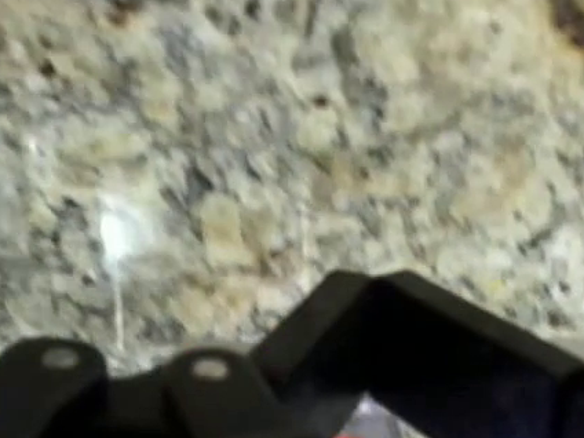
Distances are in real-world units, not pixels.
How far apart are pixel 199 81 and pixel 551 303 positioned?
0.503 ft

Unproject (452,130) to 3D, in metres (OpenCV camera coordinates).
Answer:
(0.040, -0.023, 0.263)

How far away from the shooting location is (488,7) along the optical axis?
23.6 centimetres

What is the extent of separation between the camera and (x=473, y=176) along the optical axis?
0.913ft

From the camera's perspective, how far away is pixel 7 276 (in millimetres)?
273

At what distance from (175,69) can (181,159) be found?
1.16 inches

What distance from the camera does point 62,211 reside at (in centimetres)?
25.8

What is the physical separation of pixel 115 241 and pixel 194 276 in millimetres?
29

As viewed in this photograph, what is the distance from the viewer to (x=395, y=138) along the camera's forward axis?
26.2 cm

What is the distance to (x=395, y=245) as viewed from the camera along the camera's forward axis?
0.966ft

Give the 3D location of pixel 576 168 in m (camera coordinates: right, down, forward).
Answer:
(0.077, -0.014, 0.284)

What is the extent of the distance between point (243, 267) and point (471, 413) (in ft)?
0.498

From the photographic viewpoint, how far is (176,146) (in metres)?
0.249

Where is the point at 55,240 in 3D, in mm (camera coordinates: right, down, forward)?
(-63, 6, 265)

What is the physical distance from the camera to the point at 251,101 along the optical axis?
242 mm

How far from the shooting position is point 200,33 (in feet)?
0.736

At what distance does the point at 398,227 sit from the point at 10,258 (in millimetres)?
108
